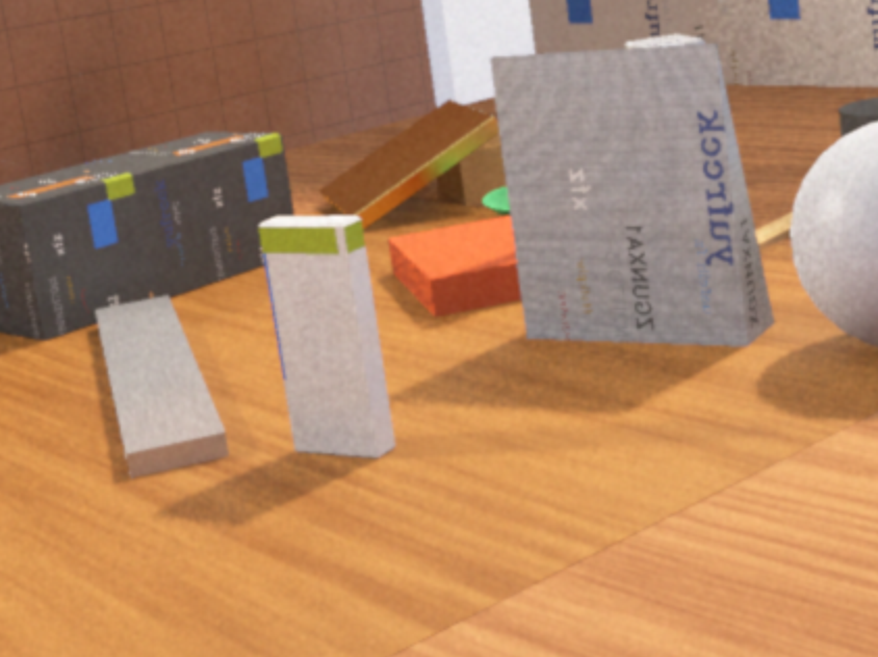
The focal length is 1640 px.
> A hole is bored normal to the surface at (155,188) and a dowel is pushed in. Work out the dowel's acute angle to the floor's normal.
90°
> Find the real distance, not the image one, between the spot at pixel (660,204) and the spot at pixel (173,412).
6.5 in
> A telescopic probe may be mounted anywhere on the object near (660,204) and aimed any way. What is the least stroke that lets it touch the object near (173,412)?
4.3 in
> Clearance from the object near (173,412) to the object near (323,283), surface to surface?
0.8 in
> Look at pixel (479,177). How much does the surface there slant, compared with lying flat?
90°
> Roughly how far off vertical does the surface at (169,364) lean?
90°
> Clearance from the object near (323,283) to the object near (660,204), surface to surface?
3.9 in
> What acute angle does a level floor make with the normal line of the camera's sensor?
16°
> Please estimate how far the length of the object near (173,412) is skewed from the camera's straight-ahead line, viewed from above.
12°
